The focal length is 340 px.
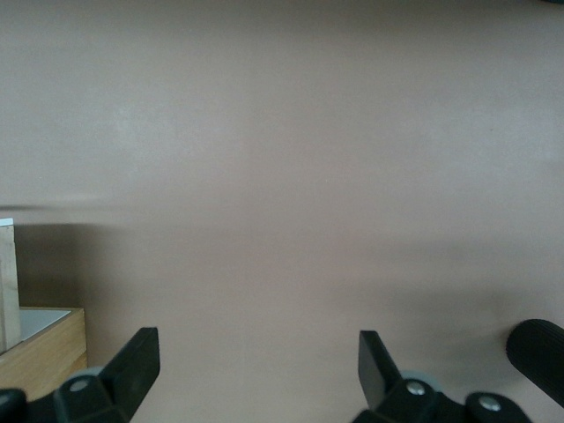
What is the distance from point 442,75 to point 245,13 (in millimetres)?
309

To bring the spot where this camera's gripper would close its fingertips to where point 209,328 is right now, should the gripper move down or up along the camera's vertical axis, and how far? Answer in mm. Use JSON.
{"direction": "down", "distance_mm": 129}

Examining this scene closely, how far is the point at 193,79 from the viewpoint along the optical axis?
514mm

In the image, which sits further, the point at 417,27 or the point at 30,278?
the point at 30,278

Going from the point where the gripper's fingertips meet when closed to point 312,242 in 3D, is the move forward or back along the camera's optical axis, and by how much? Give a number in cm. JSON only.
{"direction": "forward", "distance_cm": 37.5}

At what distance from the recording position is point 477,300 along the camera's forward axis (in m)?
0.54

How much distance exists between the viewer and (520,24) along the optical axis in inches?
19.63

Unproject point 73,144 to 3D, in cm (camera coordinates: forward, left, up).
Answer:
(52.8, 32.9, 10.6)

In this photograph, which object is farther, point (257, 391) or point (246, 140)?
point (257, 391)

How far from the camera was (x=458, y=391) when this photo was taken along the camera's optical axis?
0.56 metres

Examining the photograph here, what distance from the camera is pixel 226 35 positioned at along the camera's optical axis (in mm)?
506

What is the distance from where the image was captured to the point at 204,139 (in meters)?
0.52

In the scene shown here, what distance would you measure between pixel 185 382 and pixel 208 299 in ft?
0.50

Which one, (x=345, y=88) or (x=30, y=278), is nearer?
(x=345, y=88)

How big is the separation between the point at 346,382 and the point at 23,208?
59.6 centimetres

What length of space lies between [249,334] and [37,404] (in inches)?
18.66

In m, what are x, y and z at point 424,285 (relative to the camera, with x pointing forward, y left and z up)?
(0.542, -0.224, -0.115)

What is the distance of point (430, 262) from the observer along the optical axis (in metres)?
0.54

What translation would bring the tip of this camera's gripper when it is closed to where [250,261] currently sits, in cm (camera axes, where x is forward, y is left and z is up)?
(37.9, 4.2, -1.7)

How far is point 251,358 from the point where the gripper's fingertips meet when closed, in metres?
0.44

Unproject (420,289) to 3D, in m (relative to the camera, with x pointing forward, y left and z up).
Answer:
(0.543, -0.218, -0.123)

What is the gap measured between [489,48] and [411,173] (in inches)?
8.45

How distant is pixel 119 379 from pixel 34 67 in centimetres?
58.7

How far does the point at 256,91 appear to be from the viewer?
0.51 metres

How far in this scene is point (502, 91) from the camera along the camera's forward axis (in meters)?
0.51
